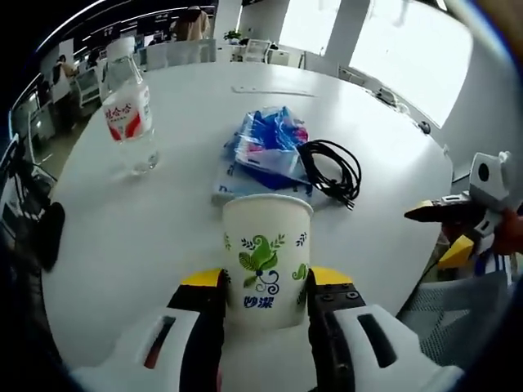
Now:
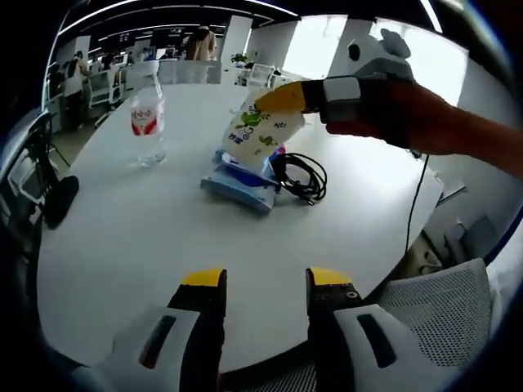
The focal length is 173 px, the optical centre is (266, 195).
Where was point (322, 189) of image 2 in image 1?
[356, 185]
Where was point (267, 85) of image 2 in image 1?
[264, 60]
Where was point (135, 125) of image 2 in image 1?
[113, 128]
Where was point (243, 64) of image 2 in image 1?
[237, 40]
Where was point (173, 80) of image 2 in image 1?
[165, 64]
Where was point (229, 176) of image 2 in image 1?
[247, 179]
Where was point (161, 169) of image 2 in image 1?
[157, 176]
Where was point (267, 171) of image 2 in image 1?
[297, 170]
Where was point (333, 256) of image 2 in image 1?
[375, 269]
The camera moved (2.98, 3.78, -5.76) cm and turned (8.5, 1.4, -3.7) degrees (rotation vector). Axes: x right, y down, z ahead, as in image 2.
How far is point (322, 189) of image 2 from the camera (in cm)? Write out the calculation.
Match in image 1: (356, 185)
Lens distortion: too large to triangulate
Estimated depth ≈ 28.6 cm
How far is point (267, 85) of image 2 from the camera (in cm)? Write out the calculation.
Match in image 1: (264, 60)
Lens distortion: too large to triangulate
Estimated depth ≈ 292.1 cm
